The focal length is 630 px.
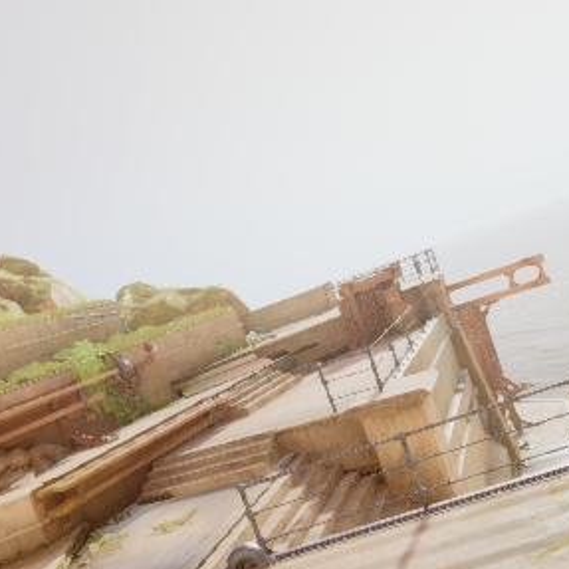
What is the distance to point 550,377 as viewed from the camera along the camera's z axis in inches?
1584

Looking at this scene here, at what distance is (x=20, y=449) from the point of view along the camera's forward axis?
44.9 feet

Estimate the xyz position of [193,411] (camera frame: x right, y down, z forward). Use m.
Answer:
(-2.19, 3.11, 14.81)

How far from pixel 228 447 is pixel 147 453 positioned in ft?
6.65

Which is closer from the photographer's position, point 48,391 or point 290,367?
point 48,391

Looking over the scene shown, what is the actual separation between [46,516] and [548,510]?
8.77 meters

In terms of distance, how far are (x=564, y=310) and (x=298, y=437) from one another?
5698 cm

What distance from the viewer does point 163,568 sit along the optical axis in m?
8.51

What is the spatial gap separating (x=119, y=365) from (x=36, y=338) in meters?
2.46

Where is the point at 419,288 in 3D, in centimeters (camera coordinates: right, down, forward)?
(462, 30, 2206)

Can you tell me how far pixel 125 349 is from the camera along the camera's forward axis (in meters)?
17.4

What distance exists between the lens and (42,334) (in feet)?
57.1

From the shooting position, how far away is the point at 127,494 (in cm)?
1283

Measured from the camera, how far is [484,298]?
884 inches

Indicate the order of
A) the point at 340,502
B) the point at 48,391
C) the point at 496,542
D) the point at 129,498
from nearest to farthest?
the point at 496,542 → the point at 340,502 → the point at 129,498 → the point at 48,391

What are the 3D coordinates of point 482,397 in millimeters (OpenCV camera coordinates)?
(6771, 4009, 21495)

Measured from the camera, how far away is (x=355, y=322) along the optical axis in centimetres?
2098

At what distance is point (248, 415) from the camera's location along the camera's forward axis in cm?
1537

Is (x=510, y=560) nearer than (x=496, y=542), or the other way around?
(x=510, y=560)

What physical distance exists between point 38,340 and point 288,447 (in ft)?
27.5

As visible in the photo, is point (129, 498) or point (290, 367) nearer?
point (129, 498)

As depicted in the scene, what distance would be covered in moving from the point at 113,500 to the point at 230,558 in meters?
5.98

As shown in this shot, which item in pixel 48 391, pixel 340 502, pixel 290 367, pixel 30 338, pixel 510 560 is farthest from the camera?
pixel 290 367
